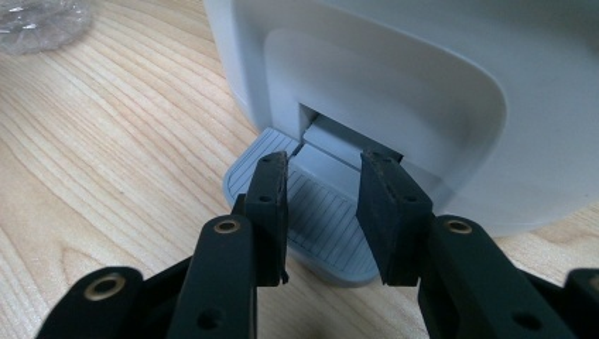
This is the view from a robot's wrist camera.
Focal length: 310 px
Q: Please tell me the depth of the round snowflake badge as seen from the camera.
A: Not visible.
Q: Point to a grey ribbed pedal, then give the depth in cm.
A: (311, 212), 10.9 centimeters
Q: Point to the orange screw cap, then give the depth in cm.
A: Not in frame.
